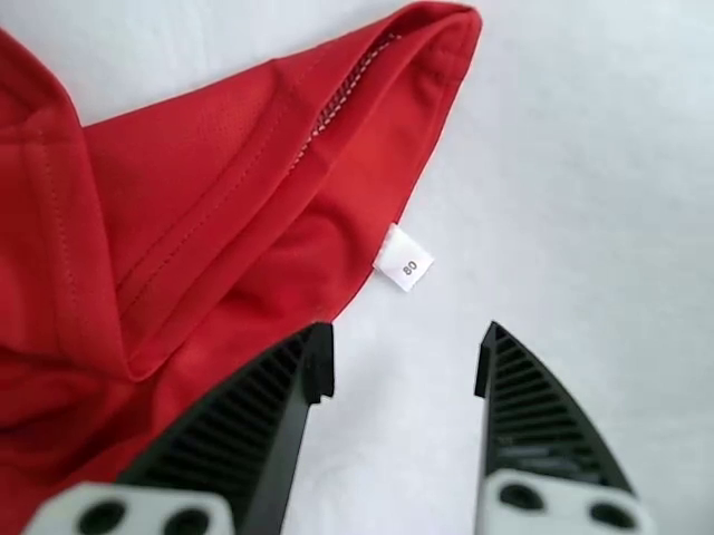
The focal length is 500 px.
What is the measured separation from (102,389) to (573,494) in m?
0.152

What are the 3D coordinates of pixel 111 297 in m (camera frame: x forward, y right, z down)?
(0.148, -0.072, 0.008)

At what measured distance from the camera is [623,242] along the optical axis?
0.156 meters

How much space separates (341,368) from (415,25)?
10.8 centimetres

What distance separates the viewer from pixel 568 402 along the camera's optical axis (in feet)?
0.315

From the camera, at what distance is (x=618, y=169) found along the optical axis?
0.500 ft

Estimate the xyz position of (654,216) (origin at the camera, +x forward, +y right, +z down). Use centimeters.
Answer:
(15.4, 9.0, -1.6)

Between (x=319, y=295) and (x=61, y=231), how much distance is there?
0.077m

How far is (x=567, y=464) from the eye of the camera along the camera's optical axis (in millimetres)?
82

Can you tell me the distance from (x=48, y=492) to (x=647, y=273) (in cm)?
20.3

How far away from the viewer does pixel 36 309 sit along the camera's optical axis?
0.147 m

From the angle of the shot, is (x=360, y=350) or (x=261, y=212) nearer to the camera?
(x=261, y=212)

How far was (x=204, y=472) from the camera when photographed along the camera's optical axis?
8.4cm

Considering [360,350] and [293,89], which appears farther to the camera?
[360,350]

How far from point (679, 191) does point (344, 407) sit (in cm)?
12.6

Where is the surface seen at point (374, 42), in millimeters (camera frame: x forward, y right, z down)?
(137, 5, -61)

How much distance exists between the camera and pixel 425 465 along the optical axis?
175 mm

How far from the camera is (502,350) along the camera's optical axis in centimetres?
11.7

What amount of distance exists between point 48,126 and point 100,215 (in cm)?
3.0

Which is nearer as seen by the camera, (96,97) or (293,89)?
(293,89)

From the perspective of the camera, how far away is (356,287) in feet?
0.530
